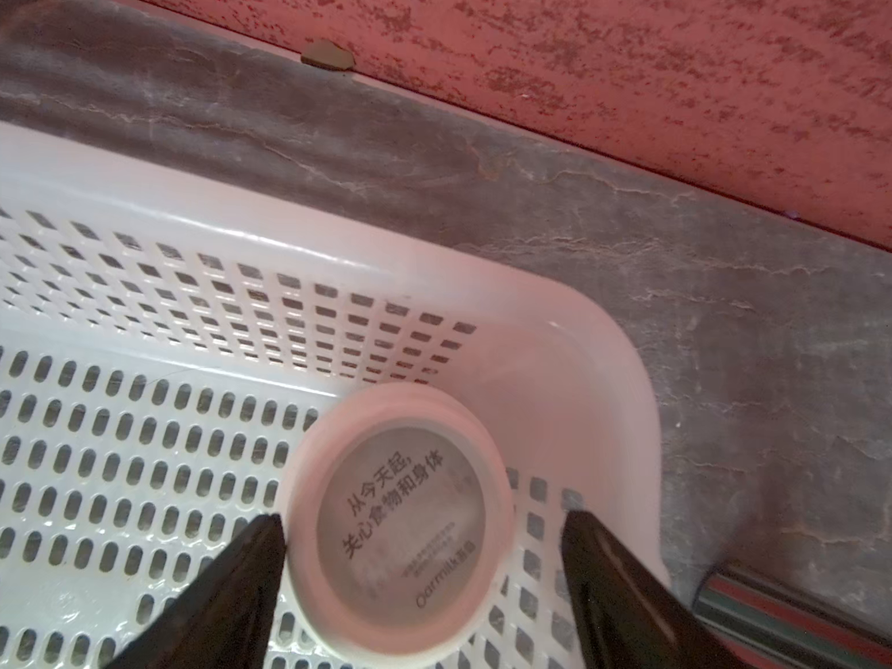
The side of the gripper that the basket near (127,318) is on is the left.
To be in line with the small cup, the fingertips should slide 0.3 in left.
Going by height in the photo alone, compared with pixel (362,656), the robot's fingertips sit higher.
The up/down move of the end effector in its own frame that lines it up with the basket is 0.8 in up.
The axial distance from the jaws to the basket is 2.8 in.
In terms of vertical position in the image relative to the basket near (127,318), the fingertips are further down.
